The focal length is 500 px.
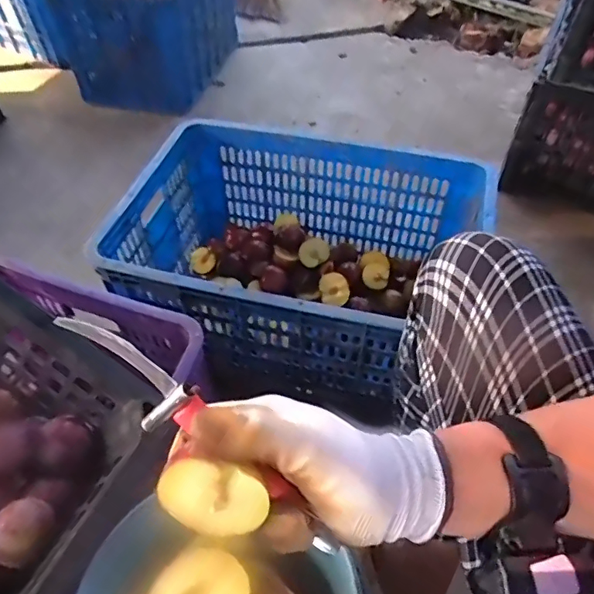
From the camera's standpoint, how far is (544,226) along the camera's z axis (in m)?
1.213

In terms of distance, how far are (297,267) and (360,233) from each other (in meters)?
0.151

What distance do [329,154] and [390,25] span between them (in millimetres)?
1308

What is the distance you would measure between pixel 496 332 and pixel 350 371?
0.325 meters

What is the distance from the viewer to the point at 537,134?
1120 millimetres

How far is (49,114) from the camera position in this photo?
1.485 m

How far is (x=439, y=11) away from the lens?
1.996 m

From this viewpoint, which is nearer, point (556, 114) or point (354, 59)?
point (556, 114)

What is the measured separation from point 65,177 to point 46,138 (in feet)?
0.661

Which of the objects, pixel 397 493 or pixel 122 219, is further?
pixel 122 219

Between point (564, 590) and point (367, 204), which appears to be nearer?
point (564, 590)

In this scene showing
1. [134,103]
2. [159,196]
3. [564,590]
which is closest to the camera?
[564,590]

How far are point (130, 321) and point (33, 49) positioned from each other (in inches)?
58.91

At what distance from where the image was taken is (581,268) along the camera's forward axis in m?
1.206

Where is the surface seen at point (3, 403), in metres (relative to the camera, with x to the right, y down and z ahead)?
(-0.344, 0.125, 0.589)

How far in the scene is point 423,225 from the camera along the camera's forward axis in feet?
3.071

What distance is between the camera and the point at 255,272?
95.4 centimetres

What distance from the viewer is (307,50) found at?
5.212 feet

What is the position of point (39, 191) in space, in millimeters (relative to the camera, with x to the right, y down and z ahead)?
(-654, -268, 1274)

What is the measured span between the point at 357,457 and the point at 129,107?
147.7 cm

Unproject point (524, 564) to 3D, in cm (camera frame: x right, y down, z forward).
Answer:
(12.4, 14.7, 27.6)

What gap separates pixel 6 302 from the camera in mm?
420

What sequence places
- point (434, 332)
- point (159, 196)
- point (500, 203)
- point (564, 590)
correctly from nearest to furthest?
point (564, 590), point (434, 332), point (159, 196), point (500, 203)
